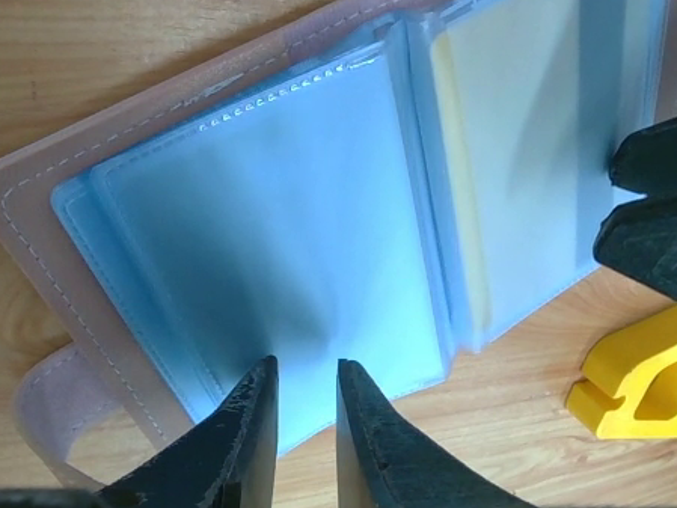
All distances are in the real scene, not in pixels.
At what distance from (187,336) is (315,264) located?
31 mm

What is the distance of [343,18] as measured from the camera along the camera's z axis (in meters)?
0.122

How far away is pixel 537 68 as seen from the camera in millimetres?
141

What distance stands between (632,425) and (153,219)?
0.201m

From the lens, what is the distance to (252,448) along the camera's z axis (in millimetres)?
94

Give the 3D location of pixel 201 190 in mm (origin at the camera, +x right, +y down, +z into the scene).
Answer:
(-25, -11, 119)

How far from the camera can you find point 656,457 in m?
0.311

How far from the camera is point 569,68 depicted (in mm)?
145

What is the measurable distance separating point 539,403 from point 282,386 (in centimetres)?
11.7

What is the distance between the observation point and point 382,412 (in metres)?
0.109

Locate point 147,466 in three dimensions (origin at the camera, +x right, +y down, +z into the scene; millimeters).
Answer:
(-26, 28, 84)

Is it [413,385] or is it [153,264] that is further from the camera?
[413,385]

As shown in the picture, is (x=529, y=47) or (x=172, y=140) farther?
(x=529, y=47)

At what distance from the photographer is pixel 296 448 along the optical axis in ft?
0.595

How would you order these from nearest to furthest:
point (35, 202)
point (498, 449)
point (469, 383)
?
point (35, 202), point (469, 383), point (498, 449)

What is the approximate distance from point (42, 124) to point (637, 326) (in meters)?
0.203

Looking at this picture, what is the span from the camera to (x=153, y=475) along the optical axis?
0.261ft

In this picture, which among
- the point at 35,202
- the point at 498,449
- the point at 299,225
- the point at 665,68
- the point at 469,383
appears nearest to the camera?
the point at 35,202

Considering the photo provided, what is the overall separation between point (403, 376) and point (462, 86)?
75 millimetres

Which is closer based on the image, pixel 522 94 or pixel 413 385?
pixel 522 94

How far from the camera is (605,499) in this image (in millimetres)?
309

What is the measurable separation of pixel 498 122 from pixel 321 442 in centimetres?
10.0

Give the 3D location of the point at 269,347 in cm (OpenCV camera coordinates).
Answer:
(-1.6, 2.1, 14.4)
